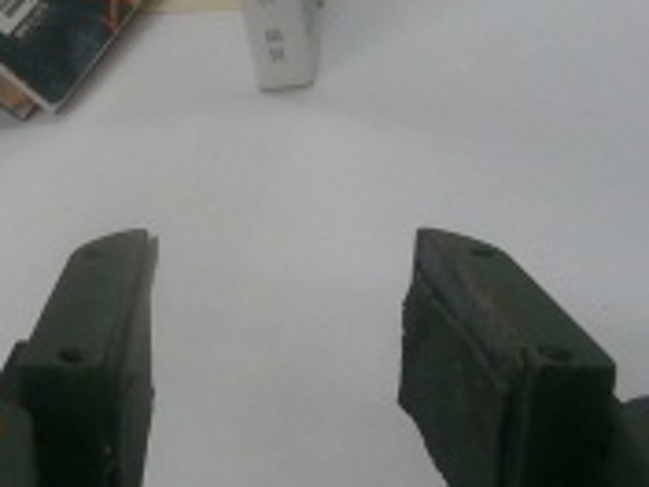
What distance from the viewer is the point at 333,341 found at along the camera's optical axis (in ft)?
0.574

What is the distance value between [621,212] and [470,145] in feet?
0.134

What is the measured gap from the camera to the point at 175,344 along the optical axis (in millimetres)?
179

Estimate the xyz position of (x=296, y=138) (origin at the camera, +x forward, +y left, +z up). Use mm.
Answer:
(225, 8, 29)

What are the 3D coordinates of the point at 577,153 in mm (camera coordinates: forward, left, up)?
(205, -60, 22)

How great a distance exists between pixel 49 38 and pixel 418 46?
116mm

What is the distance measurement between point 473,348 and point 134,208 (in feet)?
0.482

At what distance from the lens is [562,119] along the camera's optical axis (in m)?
0.215

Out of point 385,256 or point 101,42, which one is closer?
point 385,256

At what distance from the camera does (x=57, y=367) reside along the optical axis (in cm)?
6.9

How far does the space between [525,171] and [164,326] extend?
3.73 inches

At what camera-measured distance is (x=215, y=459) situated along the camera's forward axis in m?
0.158

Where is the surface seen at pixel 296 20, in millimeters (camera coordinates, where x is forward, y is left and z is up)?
(223, 8, 62)

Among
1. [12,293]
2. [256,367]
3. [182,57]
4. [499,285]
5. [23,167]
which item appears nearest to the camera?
[499,285]

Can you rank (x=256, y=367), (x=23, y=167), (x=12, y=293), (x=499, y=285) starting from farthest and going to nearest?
(x=23, y=167) → (x=12, y=293) → (x=256, y=367) → (x=499, y=285)

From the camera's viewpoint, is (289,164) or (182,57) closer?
(289,164)

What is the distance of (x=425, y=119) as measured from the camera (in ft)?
0.728

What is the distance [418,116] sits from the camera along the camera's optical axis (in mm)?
224

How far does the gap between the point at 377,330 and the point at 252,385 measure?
29 millimetres

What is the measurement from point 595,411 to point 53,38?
221 millimetres

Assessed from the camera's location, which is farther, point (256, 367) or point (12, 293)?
point (12, 293)

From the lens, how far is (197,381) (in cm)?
17.2

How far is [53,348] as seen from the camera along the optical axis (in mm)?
72
